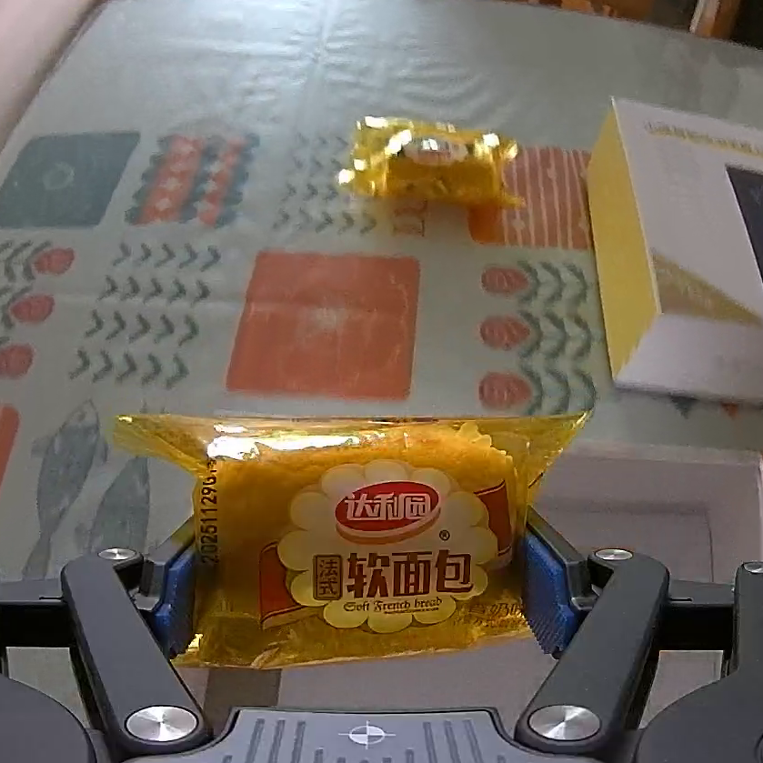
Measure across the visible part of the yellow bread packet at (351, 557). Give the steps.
Actual span ≈ 4.5 cm
Endpoints: (351, 418), (351, 658)
Apparent span = 658 - 418 = 240 px
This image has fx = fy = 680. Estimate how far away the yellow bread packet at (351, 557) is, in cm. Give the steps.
Depth = focal length × actual span / apparent span = 680 × 4.5 / 240 = 12.8 cm
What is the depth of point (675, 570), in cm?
30.5
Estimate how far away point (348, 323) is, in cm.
39.1
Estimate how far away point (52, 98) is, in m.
0.509
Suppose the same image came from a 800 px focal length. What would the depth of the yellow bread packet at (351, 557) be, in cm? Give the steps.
Depth = focal length × actual span / apparent span = 800 × 4.5 / 240 = 15.0 cm
